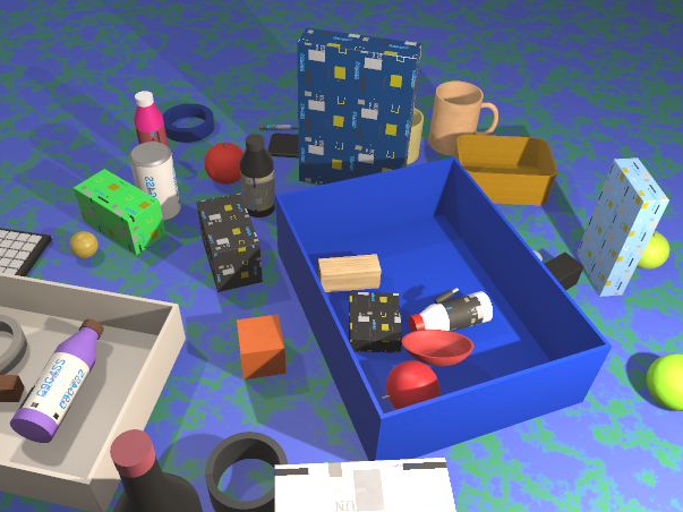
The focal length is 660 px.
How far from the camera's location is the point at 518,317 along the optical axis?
38.35 inches

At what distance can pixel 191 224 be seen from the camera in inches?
43.22

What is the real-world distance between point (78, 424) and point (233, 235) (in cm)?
33.1

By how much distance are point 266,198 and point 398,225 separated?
0.226 m

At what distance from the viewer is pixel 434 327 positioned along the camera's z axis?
0.918 meters

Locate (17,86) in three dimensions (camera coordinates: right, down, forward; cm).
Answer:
(-69.9, -36.5, 139.0)

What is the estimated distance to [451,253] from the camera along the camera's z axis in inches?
41.97

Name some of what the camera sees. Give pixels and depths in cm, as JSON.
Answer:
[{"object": "box", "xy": [230, 241], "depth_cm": 95.2}, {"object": "can", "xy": [156, 176], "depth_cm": 103.2}]

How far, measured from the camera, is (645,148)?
1.296 metres

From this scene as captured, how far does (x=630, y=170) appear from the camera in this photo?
0.927 meters

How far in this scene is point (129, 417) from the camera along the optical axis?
773 mm

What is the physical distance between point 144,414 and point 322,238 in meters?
0.400

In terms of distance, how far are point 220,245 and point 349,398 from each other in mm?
294

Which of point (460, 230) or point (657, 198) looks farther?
point (460, 230)

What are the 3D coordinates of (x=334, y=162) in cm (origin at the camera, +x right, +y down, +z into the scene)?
(-1.2, -16.3, 114.1)

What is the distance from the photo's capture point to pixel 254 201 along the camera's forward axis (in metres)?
1.090

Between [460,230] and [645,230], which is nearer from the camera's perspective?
[645,230]

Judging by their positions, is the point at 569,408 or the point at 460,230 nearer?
the point at 569,408
